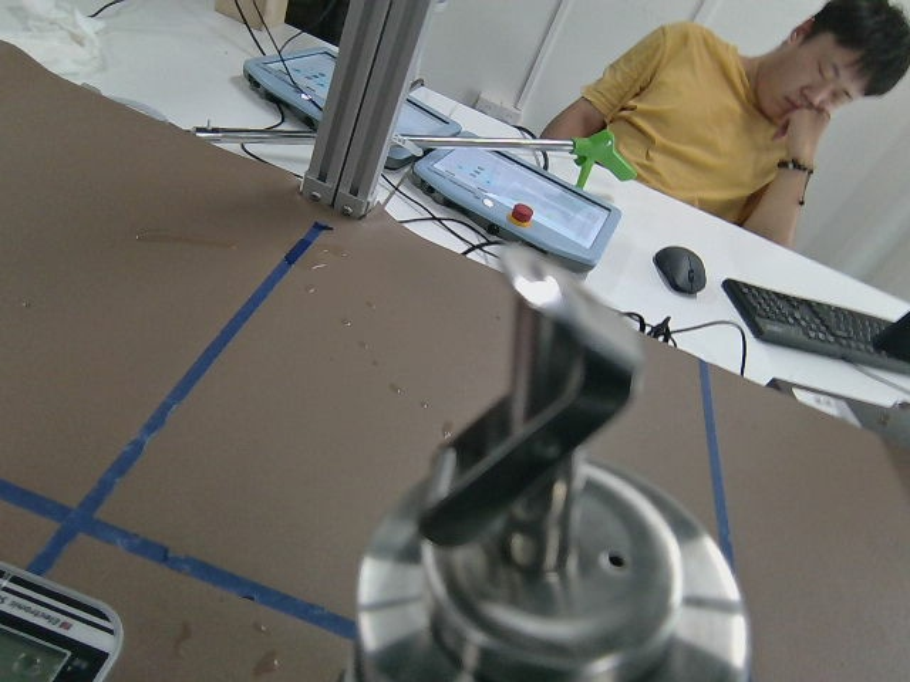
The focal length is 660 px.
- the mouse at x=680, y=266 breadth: 6.8 cm.
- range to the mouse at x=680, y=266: 101.1 cm.
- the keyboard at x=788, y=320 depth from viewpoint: 101.9 cm.
